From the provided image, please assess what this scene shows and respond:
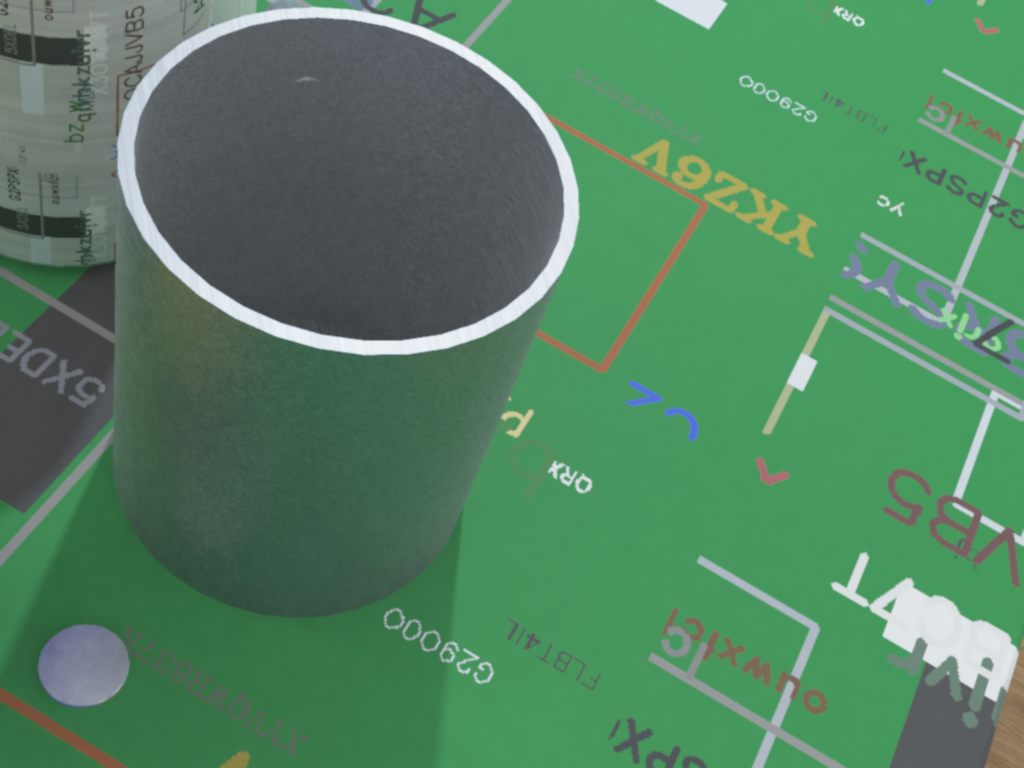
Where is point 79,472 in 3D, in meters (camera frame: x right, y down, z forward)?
(-0.108, 0.022, 0.349)

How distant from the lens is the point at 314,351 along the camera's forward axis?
25.1 centimetres

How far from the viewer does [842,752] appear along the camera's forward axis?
0.355 m

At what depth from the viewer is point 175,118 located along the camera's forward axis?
295 mm

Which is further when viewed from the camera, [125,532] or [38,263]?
[38,263]

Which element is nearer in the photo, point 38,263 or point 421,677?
point 421,677

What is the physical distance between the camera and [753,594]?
376mm

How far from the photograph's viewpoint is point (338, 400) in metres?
0.264

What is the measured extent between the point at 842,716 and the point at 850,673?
1.3 cm

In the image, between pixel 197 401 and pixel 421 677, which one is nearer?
pixel 197 401

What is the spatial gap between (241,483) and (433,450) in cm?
4.1

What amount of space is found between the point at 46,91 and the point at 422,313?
0.107 meters

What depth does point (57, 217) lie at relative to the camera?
0.361m

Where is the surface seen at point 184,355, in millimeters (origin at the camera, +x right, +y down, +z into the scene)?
(-63, -5, 268)

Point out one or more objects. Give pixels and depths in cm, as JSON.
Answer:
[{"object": "coin", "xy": [83, 666], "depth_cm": 31.9}]

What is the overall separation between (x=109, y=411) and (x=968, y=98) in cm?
33.8

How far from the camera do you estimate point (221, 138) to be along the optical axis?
1.036 feet

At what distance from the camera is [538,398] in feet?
1.298
